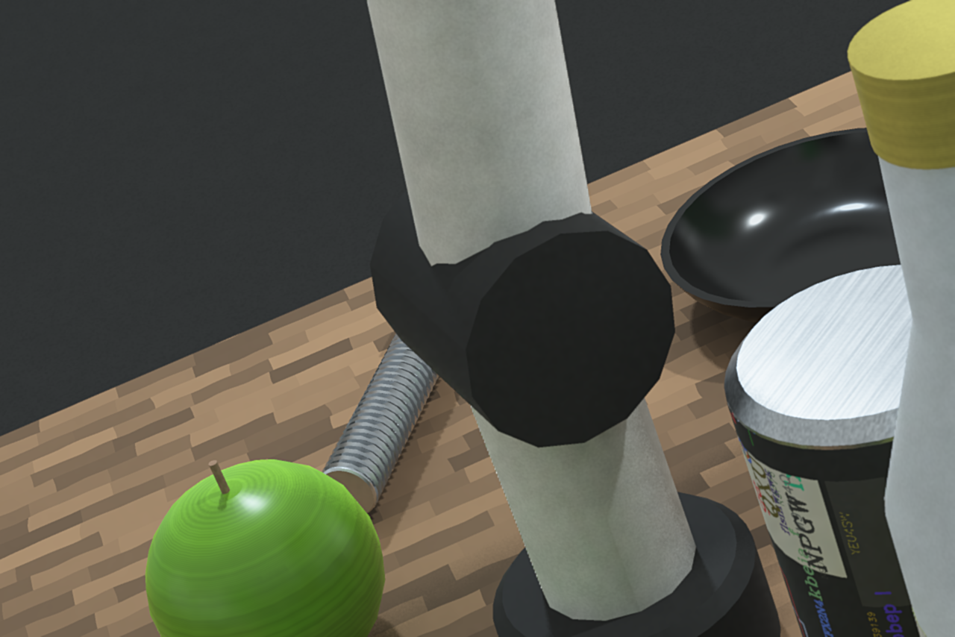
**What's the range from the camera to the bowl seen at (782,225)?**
80.6 centimeters

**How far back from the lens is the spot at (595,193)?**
88.0 centimeters

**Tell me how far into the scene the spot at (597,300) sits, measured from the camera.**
55.7 centimeters

